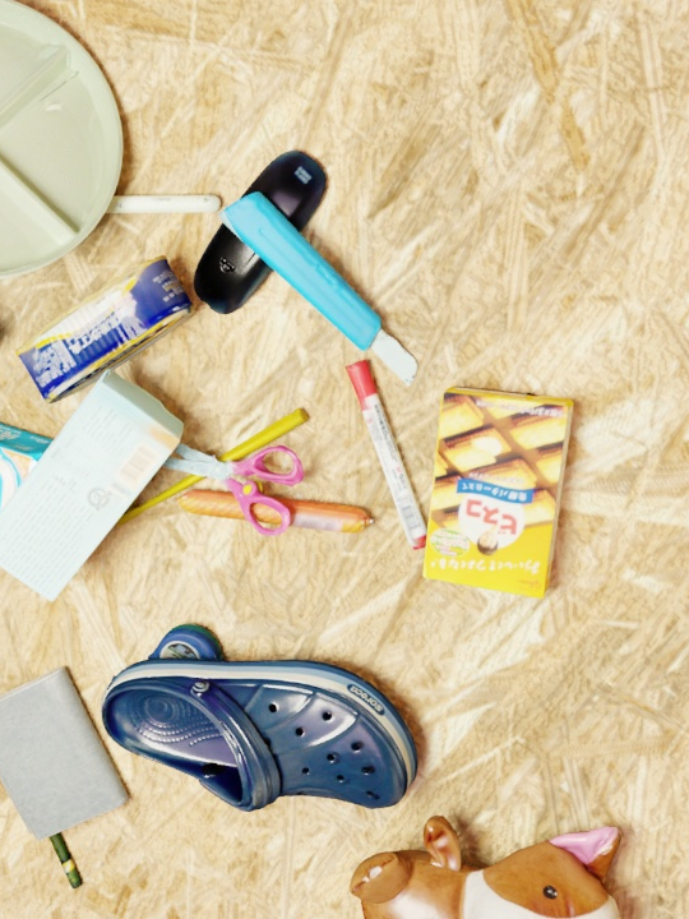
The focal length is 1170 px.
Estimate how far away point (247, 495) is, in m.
0.89
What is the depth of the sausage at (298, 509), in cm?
90.5
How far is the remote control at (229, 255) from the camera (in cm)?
86.6
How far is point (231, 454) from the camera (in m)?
0.92
